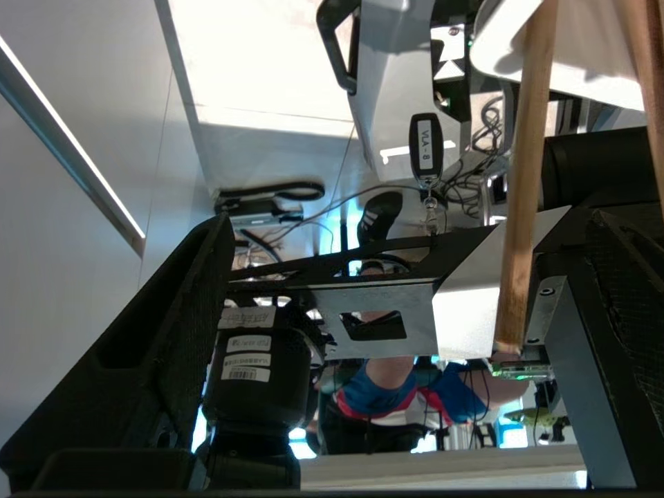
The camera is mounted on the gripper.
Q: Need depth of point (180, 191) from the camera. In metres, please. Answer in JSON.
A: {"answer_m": 0.954}
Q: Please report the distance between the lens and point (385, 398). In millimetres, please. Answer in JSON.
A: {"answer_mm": 1399}
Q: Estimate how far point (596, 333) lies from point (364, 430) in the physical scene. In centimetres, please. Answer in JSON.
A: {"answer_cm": 133.1}
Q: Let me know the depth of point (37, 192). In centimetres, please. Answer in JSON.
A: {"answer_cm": 39.9}
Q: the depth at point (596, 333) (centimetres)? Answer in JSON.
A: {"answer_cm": 26.9}
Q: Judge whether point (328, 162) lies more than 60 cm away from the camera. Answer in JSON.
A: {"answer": true}
